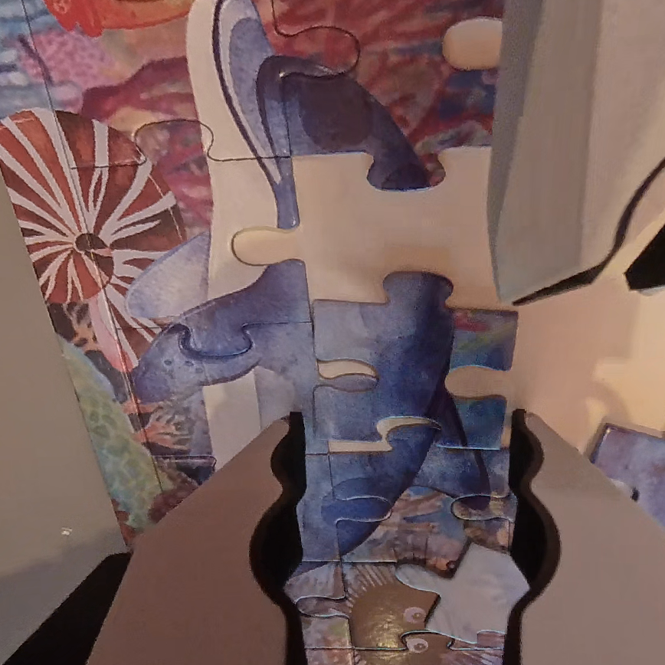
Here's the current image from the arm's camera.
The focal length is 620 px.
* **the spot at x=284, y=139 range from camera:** 0.140 m.
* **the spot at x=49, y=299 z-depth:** 0.158 m.
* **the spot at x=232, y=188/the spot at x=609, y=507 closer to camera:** The spot at x=609, y=507.
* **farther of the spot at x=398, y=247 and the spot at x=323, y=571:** The spot at x=323, y=571.
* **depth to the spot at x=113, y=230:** 0.151 m.
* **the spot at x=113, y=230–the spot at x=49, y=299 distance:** 0.024 m.
